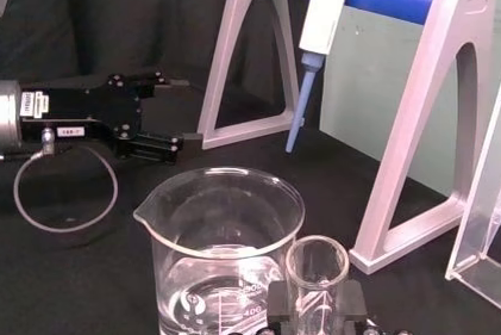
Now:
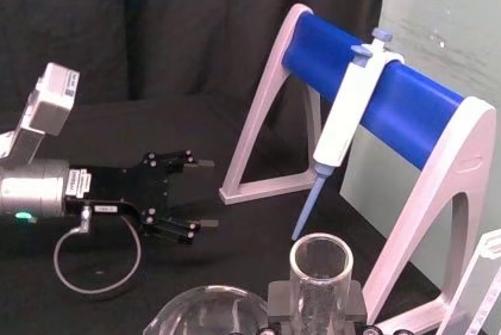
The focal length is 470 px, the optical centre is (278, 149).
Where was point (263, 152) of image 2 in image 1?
[233, 106]
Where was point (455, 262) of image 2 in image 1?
[465, 149]
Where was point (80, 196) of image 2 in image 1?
[38, 116]
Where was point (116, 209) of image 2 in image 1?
[82, 131]
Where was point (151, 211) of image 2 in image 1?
[125, 127]
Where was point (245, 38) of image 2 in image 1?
[198, 0]
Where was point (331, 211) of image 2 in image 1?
[315, 145]
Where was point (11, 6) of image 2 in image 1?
out of view
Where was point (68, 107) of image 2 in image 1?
out of view
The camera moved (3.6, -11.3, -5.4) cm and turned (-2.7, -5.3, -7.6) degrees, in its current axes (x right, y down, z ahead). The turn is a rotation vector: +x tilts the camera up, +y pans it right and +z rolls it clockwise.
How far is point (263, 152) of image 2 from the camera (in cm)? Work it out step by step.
Same point in image 1: (233, 106)
Lens distortion: small
Corrected for the turn = (233, 106) rotated by (2.7, 5.3, 7.6) degrees = (284, 81)
Parallax in y = 81 - 152 = -71 px
Pixels from centre = 81 - 149 = -68 px
Depth = (focal length * move down - pixels from centre * move ahead) / parallax = (470 * (-11.3) - (-68) * (-5.4)) / (-71) = (-5311 - 367.2) / (-71) = -5678.2 / (-71) = 80.0 cm
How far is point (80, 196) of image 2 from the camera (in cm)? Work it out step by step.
Same point in image 1: (38, 116)
Lens distortion: small
Corrected for the turn = (38, 116) rotated by (2.7, 5.3, 7.6) degrees = (97, 68)
Parallax in y = 68 - 196 = -128 px
Pixels from centre = 68 - 149 = -81 px
Depth = (focal length * move down - pixels from centre * move ahead) / parallax = (470 * (-11.3) - (-81) * (-5.4)) / (-128) = (-5311 - 437.4) / (-128) = -5748.4 / (-128) = 44.9 cm
